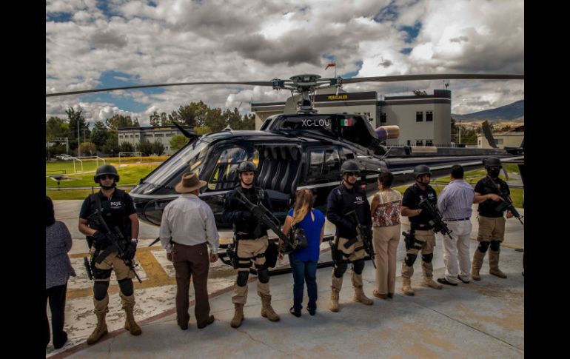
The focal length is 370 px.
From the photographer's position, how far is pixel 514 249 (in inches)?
306

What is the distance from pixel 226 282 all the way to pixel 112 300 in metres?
1.69

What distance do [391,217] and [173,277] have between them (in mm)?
3784

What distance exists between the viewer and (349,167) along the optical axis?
194 inches

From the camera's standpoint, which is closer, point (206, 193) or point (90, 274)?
point (90, 274)

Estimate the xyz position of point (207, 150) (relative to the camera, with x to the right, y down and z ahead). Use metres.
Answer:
(-1.30, -0.49, 6.29)

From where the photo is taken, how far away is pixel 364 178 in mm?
7812

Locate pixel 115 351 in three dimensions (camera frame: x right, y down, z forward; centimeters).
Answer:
(-177, 180, 391)

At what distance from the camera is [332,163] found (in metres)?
7.30

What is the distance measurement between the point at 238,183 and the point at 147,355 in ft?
10.4

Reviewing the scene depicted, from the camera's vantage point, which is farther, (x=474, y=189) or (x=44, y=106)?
(x=474, y=189)

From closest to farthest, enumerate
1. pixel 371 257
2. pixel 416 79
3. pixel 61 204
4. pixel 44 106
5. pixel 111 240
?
pixel 44 106
pixel 111 240
pixel 371 257
pixel 416 79
pixel 61 204

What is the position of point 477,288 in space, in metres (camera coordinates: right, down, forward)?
(2.92, 1.65, 5.66)

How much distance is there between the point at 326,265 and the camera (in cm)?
671

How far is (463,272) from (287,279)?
2.79 metres

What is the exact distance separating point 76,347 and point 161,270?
9.00 feet

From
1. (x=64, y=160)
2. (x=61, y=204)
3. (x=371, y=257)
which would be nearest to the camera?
(x=371, y=257)

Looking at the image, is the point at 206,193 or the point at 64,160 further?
the point at 64,160

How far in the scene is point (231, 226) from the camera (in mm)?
6062

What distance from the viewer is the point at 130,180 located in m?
26.1

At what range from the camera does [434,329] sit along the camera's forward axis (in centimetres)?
432

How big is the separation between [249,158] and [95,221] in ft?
9.59

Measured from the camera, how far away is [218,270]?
21.9 ft
